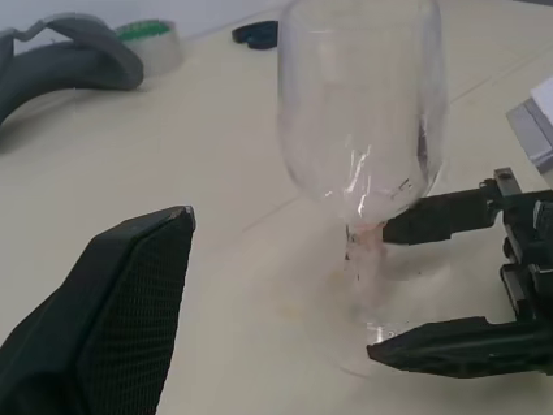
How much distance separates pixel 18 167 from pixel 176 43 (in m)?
0.242

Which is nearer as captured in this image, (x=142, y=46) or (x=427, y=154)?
(x=427, y=154)

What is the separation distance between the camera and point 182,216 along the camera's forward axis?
0.098m

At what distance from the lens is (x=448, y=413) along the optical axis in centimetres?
23.1

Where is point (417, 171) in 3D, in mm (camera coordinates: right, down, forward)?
(55, -14, 197)

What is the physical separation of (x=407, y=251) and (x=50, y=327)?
0.271m

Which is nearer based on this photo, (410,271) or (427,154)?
(427,154)

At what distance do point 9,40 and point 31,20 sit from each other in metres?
0.120

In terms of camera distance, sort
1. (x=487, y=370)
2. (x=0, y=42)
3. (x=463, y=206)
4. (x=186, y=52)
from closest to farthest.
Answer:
(x=487, y=370), (x=463, y=206), (x=0, y=42), (x=186, y=52)

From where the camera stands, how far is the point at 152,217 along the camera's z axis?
0.093m

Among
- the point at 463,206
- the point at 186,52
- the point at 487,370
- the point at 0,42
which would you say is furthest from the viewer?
the point at 186,52

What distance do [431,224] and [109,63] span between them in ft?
1.373

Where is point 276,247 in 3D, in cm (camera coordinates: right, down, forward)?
(0.1, 2.6, 33.8)

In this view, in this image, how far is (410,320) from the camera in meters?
0.274

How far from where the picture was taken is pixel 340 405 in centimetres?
24.5

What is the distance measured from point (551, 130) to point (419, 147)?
50 millimetres

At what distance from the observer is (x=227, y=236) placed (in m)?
0.356

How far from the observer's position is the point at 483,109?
44.4 centimetres

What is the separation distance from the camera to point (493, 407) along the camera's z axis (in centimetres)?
22.8

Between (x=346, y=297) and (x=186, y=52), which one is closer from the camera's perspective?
(x=346, y=297)

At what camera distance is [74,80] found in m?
0.554

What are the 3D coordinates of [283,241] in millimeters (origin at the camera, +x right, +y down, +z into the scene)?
(5, 23, 342)
